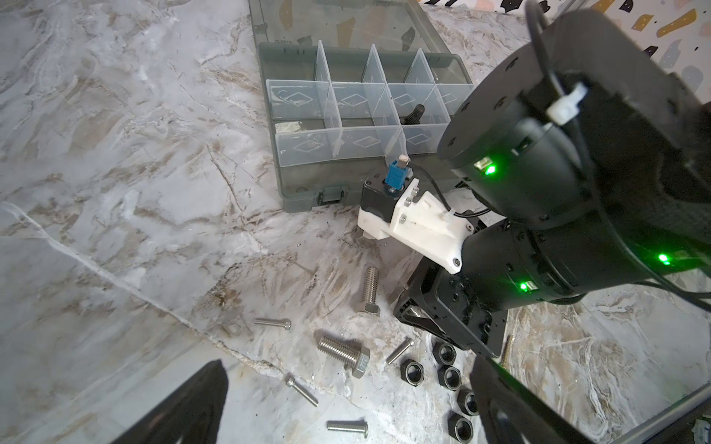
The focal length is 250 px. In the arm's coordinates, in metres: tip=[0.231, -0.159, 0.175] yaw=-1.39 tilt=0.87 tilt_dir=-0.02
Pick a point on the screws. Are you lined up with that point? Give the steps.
Screws: pixel (344, 352)
Spot straight below the gripper: (308, 355)
Error right in the image ≈ 0.034 m
Error up in the image ≈ 0.002 m
Image right, in the arm's axes = (cos(yaw), sin(yaw)) = (cos(-1.39), sin(-1.39)) = (0.180, -0.984)
Image up, in the arm's axes = (-sin(yaw), cos(yaw)) = (0.984, 0.180)
Move = error right × image right + error up × image up = 0.034 × (0.180, -0.984) + 0.002 × (0.984, 0.180) = (0.008, -0.033) m
Target = tip + move = (0.231, -0.159) + (0.008, -0.033) = (0.239, -0.192) m
Distance to move = √(0.008² + (-0.033)²) = 0.034 m
Lined up (within 0.02 m)? 0.034 ≥ 0.02, so no
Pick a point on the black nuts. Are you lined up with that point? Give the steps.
Black nuts: pixel (411, 372)
Spot straight below the gripper: (308, 355)
Error right in the image ≈ 0.108 m
Error up in the image ≈ -0.017 m
Image right, in the arm's axes = (cos(yaw), sin(yaw)) = (cos(-1.39), sin(-1.39)) = (0.180, -0.984)
Image up, in the arm's axes = (-sin(yaw), cos(yaw)) = (0.984, 0.180)
Move = error right × image right + error up × image up = 0.108 × (0.180, -0.984) + (-0.017) × (0.984, 0.180) = (0.003, -0.109) m
Target = tip + move = (0.231, -0.159) + (0.003, -0.109) = (0.234, -0.268) m
Distance to move = √(0.003² + (-0.109)²) = 0.109 m
Lined up (within 0.02 m)? 0.109 ≥ 0.02, so no
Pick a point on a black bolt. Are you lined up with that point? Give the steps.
Black bolt: pixel (413, 114)
Spot straight below the gripper: (308, 355)
Error right in the image ≈ 0.132 m
Error up in the image ≈ 0.294 m
Image right, in the arm's axes = (cos(yaw), sin(yaw)) = (cos(-1.39), sin(-1.39)) = (0.180, -0.984)
Image up, in the arm's axes = (-sin(yaw), cos(yaw)) = (0.984, 0.180)
Move = error right × image right + error up × image up = 0.132 × (0.180, -0.984) + 0.294 × (0.984, 0.180) = (0.313, -0.077) m
Target = tip + move = (0.231, -0.159) + (0.313, -0.077) = (0.544, -0.236) m
Distance to move = √(0.313² + (-0.077)²) = 0.322 m
Lined up (within 0.02 m)? 0.322 ≥ 0.02, so no
